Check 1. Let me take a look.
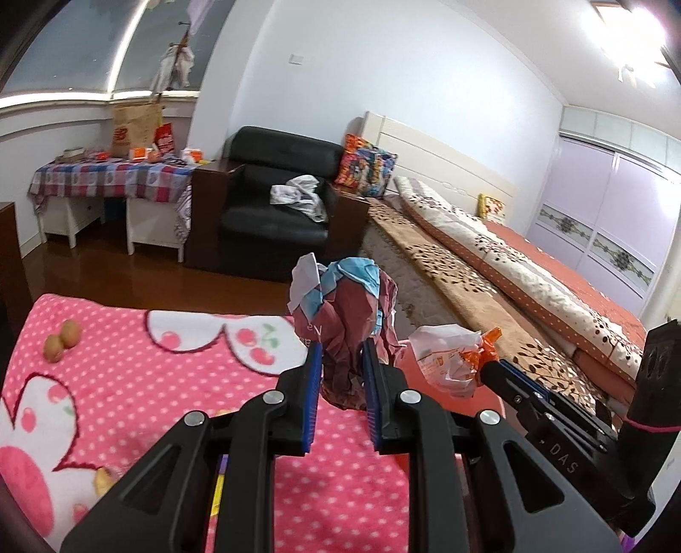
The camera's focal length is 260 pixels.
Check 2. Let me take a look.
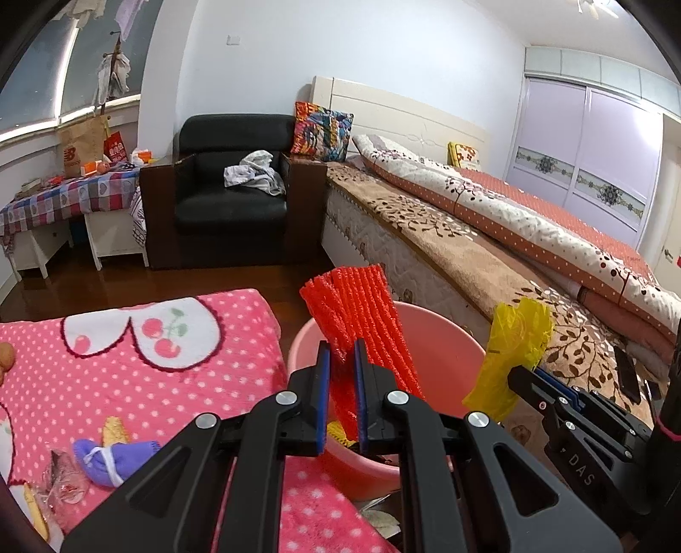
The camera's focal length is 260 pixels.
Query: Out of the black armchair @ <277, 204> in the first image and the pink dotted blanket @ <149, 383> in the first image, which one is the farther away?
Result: the black armchair
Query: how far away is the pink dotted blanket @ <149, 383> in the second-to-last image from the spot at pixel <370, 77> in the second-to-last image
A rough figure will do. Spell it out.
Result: two hundred fourteen centimetres
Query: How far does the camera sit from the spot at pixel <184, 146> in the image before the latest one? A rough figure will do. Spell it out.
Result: one hundred fifty-one centimetres
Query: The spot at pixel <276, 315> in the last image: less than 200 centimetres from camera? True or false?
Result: true
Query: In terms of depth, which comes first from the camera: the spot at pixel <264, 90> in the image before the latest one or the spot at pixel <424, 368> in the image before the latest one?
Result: the spot at pixel <424, 368> in the image before the latest one
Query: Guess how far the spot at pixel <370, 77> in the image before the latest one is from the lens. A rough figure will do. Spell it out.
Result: one hundred fifty-three centimetres
